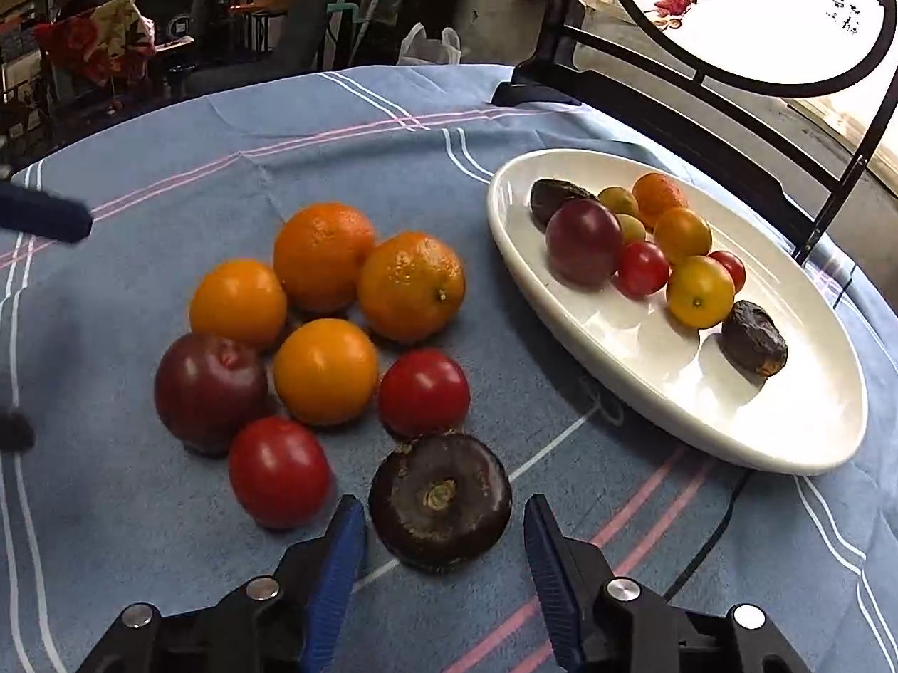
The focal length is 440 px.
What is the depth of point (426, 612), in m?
0.120
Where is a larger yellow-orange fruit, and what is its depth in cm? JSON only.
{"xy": [323, 246], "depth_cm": 15.3}
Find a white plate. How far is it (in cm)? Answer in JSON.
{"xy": [802, 419], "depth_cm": 17.9}
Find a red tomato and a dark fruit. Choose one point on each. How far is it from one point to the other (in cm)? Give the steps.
Red tomato: pixel (422, 394), depth ≈ 13.9 cm
Dark fruit: pixel (438, 493), depth ≈ 12.3 cm
Difference in the image plane ≈ 2.9 cm
Depth difference = 13.9 − 12.3 = 1.6 cm
Distance = √(difference in the image plane² + depth difference²) = √(2.9² + 1.6²) = 3.3 cm
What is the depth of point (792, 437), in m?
0.168
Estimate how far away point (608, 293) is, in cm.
21.0
